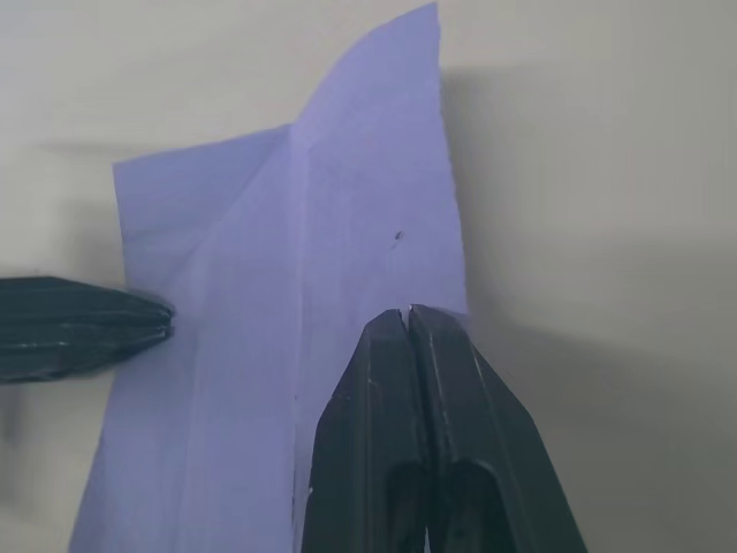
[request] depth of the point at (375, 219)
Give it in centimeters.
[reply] ~11.3 cm
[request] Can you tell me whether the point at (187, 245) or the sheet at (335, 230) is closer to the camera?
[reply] The sheet at (335, 230)
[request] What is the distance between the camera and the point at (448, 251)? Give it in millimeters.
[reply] ~100 mm
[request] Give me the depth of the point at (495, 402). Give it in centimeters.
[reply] ~6.5 cm
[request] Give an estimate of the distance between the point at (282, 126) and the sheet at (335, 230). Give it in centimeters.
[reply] ~4.4 cm
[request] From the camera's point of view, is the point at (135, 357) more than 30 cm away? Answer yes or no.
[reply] No
